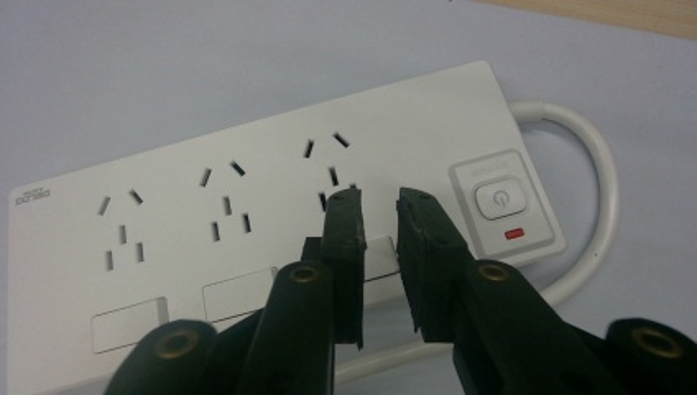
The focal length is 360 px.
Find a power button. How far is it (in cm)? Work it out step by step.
Position in the image: (502, 201)
Edges: (479, 206), (523, 191)
Size in the image = √((523 - 479)² + (206 - 191)²) = 46 px
Physical size ≈ 1.7 cm
Distance = focal length × physical size / size in the image = 360 × 1.7 / 46 = 13.3 cm
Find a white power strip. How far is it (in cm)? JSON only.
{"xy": [155, 236], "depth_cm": 14.1}
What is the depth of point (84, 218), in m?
0.146
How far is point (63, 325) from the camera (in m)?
0.135
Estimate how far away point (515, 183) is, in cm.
13.3
